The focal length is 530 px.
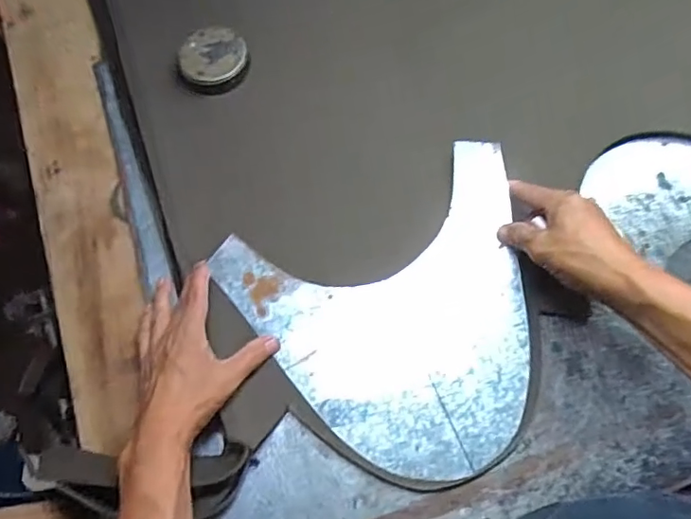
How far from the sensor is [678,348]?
0.36m

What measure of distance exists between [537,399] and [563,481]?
0.07 m

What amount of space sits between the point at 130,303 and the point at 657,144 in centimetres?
55.4

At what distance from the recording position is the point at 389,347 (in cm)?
48.4

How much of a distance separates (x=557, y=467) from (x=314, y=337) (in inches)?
9.10

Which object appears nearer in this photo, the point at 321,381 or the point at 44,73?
the point at 321,381

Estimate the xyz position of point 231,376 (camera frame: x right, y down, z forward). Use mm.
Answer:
(-95, 98, 447)

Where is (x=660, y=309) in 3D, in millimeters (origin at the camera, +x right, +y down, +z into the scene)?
(215, 34, 366)

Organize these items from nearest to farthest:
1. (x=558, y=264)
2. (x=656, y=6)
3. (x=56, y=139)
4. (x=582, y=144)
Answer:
(x=558, y=264) < (x=56, y=139) < (x=656, y=6) < (x=582, y=144)

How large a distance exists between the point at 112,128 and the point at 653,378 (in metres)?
0.60

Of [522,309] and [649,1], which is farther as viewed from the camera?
[649,1]

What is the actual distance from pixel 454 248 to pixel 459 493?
217 mm

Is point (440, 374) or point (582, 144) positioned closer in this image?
point (440, 374)

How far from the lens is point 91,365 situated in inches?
19.66

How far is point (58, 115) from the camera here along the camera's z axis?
0.61 meters

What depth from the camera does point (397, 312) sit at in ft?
1.63

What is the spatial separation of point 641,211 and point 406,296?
0.804 ft

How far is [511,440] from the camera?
17.55 inches

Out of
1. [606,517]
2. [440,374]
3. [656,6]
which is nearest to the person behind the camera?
[606,517]

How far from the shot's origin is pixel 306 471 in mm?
455

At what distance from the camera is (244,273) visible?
1.680 ft

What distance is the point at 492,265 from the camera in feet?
1.65

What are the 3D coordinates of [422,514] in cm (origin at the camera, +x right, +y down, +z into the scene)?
(6.2, 20.6, 43.2)
